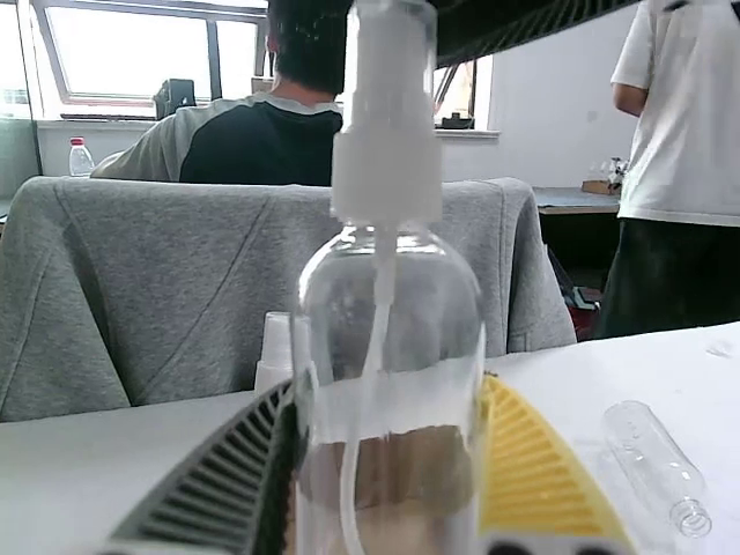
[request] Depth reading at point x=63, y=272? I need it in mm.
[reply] Somewhere near 421mm.
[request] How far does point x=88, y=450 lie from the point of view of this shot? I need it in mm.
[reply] Close to 419mm.
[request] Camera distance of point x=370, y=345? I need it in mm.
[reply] 100mm or so.
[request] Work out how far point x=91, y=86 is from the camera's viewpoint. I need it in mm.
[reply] I'd estimate 2508mm.
